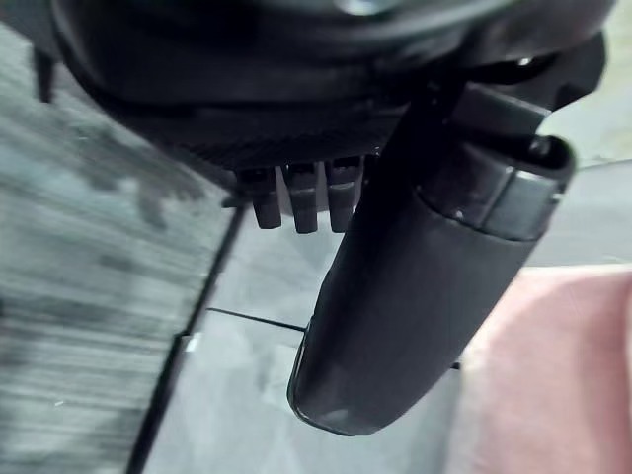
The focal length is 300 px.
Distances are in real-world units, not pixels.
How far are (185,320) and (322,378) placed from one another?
28.83 inches

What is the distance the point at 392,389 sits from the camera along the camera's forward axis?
6.6 cm

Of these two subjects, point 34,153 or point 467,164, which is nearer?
point 467,164

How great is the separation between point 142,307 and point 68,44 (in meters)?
0.716

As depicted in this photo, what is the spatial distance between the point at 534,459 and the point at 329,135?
0.853ft

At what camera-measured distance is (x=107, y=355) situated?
600mm

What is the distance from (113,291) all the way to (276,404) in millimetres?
416

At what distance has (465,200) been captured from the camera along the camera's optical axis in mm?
46

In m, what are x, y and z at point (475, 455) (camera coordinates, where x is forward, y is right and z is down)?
(0.226, 0.112, 0.156)

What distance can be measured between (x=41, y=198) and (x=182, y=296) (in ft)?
1.026

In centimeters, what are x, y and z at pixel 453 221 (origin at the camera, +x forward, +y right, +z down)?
(4.8, 2.0, -0.5)

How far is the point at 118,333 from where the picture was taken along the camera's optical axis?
2.008 feet

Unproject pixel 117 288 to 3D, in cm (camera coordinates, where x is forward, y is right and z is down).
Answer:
(61.2, -43.3, 7.8)

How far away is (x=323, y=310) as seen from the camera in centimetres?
6.4

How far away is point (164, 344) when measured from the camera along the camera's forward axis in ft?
2.205

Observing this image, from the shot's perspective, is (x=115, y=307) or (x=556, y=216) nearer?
(x=556, y=216)

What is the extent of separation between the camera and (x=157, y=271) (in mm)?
663

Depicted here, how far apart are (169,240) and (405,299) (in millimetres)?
731

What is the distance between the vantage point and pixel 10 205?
499 mm

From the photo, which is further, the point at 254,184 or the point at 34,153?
the point at 34,153

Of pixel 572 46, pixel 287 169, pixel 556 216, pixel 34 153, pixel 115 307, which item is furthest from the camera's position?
pixel 115 307

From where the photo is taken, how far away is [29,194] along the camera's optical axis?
0.516 meters

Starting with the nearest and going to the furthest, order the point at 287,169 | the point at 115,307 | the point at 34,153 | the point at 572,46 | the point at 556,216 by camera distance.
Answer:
1. the point at 572,46
2. the point at 287,169
3. the point at 556,216
4. the point at 34,153
5. the point at 115,307
